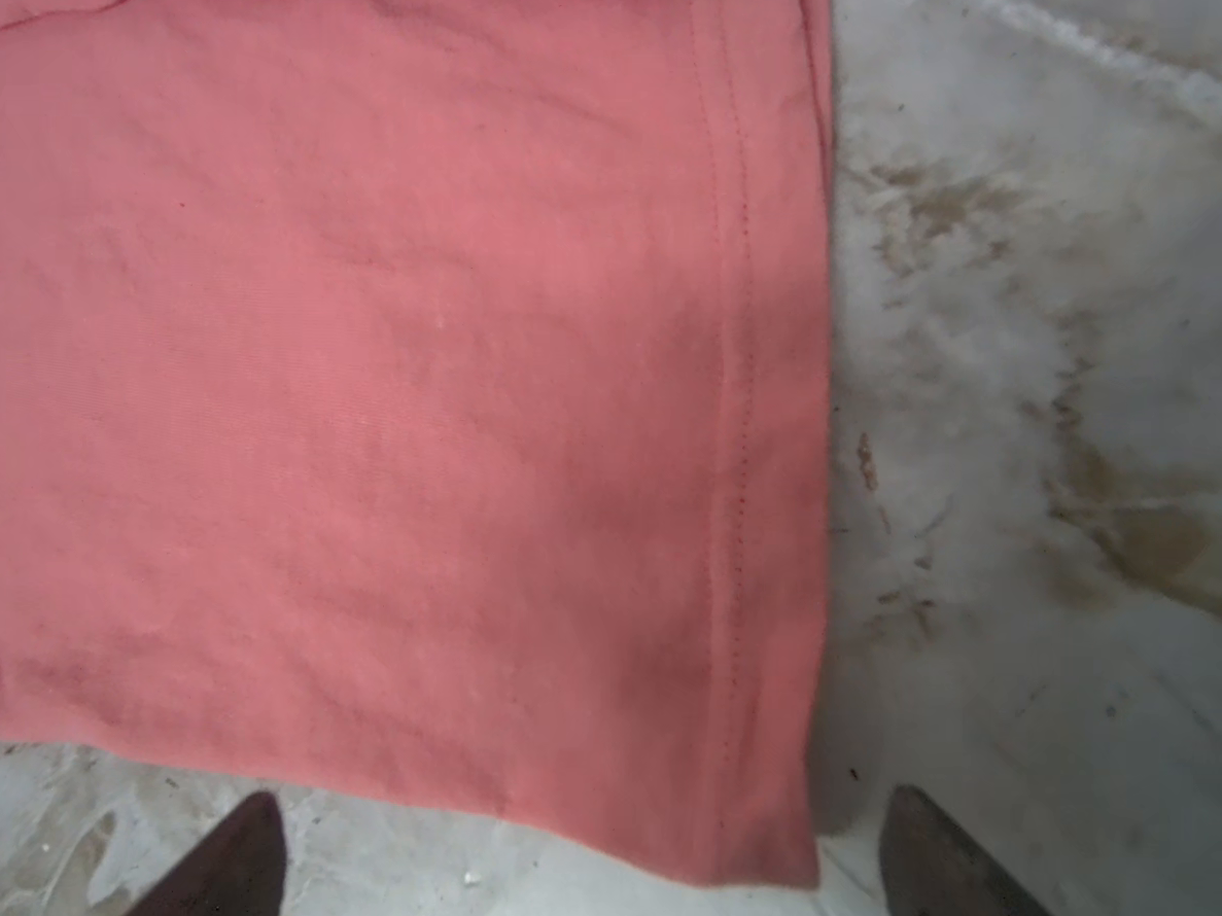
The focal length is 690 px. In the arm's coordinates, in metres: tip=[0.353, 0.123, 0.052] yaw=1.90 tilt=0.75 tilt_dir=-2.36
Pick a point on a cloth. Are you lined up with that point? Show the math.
Cloth: at (245, 414)
Spot straight below the gripper: (653, 759)
Offset right in the picture ≈ -0.102 m
Offset up in the picture ≈ 0.069 m
Picture right, in the arm's axes = (cos(yaw), sin(yaw)) = (cos(1.90), sin(1.90)) = (-0.323, 0.946)
Picture up, in the arm's axes = (-sin(yaw), cos(yaw)) = (-0.946, -0.323)
Move = offset right * picture right + offset up * picture up = -0.102 * (-0.323, 0.946) + 0.069 * (-0.946, -0.323) = (-0.032, -0.119) m
Goal = tip + move = (0.353, 0.123) + (-0.032, -0.119) = (0.321, 0.004) m
Distance to move = sqrt((-0.032)^2 + (-0.119)^2) = 0.123 m
Lined up (within 0.02 m)? 0.123 >= 0.02, so no
